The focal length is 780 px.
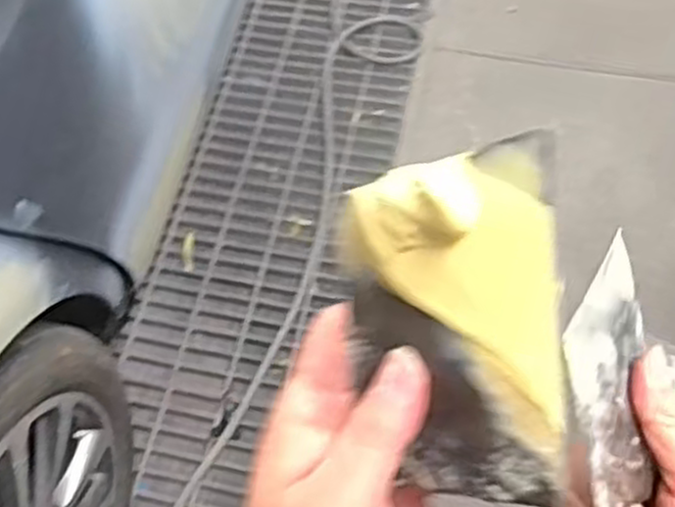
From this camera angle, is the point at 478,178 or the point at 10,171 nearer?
the point at 478,178

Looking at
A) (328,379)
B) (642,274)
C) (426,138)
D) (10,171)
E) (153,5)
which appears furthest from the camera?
(426,138)

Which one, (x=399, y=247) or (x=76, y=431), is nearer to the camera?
(x=399, y=247)

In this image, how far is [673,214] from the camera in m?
1.583

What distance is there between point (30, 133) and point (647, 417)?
27.87 inches

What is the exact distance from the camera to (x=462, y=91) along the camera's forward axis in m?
1.790

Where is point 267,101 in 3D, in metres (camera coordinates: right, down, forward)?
(-0.163, -0.355, 1.805)

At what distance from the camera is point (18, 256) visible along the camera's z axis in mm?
850

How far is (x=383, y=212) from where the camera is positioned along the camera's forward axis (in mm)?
258

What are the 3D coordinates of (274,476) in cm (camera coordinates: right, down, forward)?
(-2.1, 7.5, 26.7)

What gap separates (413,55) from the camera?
1850 mm

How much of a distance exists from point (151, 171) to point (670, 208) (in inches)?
41.04

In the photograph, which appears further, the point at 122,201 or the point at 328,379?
the point at 122,201

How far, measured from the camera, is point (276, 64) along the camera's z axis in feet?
6.087

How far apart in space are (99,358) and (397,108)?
961 millimetres

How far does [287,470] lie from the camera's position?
10.48 inches

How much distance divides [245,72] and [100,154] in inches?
36.36

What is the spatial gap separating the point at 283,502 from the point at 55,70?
717mm

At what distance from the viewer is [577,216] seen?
1.610 meters

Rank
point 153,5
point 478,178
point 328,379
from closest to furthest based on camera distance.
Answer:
point 478,178 → point 328,379 → point 153,5

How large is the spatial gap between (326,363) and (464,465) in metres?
0.058

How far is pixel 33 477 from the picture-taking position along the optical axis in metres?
1.033

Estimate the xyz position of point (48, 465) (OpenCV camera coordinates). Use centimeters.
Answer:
(-39.1, 28.6, 105.8)
